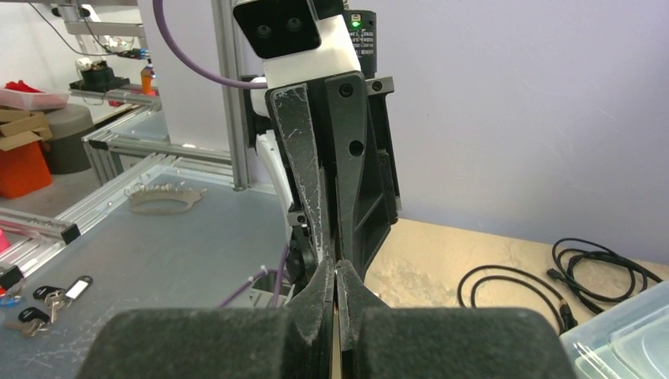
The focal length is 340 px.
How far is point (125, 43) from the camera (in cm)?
127.2
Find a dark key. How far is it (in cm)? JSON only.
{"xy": [31, 313], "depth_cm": 48.3}
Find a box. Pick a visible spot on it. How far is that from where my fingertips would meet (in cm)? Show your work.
Where the fingertips would meet: pixel (336, 254), depth ~ 14.8 cm
Box: pixel (24, 125), depth ~ 195.6 cm
Forward = object depth - fingertip depth = 195.6 - 14.8 = 180.8 cm
Right of the fingertips ~ -182.9 cm
Down from the fingertips ~ -42.0 cm
Straight-line distance = sqrt(forward**2 + right**2 + down**2) = sqrt(180.8**2 + (-182.9)**2 + (-42.0)**2) = 260.6 cm
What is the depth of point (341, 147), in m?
0.187
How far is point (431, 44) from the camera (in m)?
0.584
